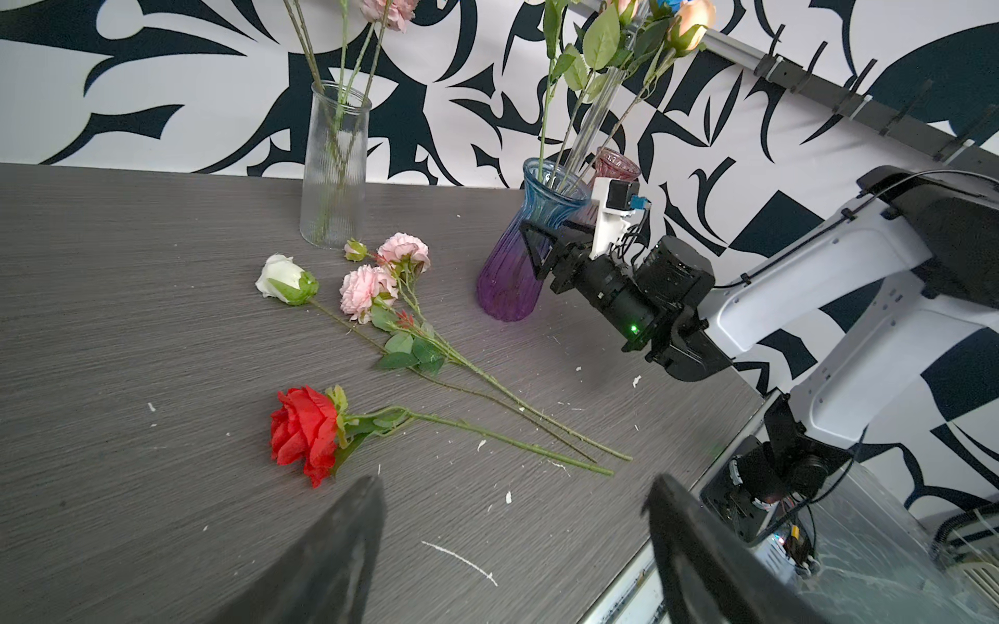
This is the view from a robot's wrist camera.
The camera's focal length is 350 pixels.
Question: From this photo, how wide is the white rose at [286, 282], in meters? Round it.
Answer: 0.04m.

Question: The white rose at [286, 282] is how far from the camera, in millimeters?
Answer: 415mm.

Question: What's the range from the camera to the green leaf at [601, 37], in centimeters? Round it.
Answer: 37cm.

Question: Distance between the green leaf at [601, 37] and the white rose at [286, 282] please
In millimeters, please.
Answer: 440mm.

